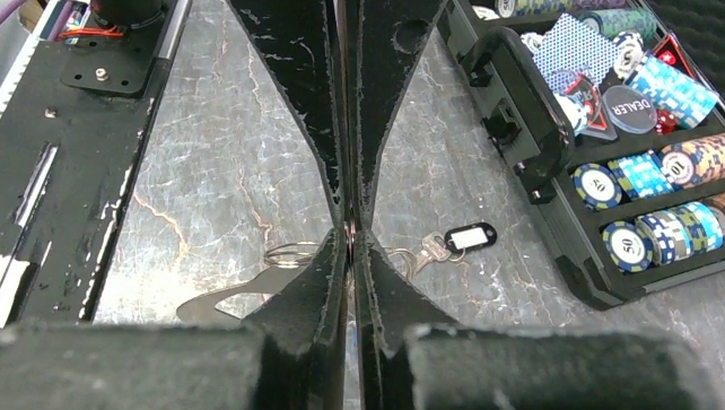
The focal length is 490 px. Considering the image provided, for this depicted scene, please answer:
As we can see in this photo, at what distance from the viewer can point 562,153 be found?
0.35m

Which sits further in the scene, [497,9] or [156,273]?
[497,9]

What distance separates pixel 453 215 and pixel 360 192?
0.29 metres

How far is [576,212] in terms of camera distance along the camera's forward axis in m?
0.37

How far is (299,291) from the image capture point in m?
0.10

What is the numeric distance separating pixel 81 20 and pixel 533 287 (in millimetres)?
477

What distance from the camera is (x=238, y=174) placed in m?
0.41

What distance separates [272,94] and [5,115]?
8.72 inches

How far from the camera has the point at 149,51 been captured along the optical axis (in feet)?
1.44

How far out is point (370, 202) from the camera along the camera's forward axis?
14.9 cm

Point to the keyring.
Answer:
[294,253]

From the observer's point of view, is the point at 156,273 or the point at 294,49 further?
the point at 156,273

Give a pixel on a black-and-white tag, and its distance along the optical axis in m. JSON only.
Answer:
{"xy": [468, 238], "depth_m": 0.408}

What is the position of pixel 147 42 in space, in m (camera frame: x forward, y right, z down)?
(0.441, -0.199, -0.151)

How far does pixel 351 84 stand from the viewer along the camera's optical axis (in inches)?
4.51

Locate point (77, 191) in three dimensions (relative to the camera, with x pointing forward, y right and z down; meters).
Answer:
(0.377, -0.223, -0.011)

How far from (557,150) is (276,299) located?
311mm

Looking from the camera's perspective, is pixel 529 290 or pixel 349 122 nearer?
pixel 349 122

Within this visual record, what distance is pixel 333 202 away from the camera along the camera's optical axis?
14.6 cm
